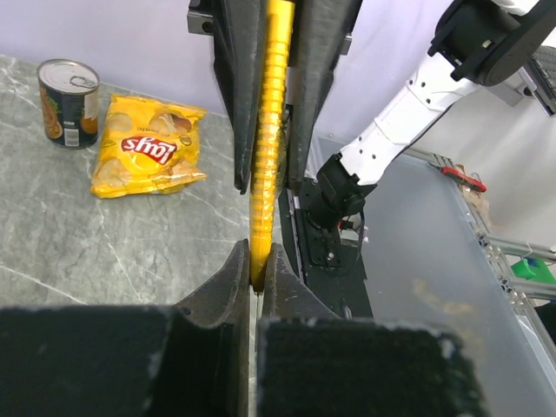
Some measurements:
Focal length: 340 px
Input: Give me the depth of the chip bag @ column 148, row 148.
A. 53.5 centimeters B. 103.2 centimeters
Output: A. 53.5 centimeters
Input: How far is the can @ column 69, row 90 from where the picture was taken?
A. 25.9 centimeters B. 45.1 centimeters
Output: B. 45.1 centimeters
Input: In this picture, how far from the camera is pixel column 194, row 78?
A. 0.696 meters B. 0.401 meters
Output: A. 0.696 meters
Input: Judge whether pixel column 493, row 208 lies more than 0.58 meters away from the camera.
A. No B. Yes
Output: B. Yes
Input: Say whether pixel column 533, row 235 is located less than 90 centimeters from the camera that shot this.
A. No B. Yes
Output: A. No
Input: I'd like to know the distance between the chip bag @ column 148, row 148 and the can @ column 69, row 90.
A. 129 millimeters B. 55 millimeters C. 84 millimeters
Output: A. 129 millimeters
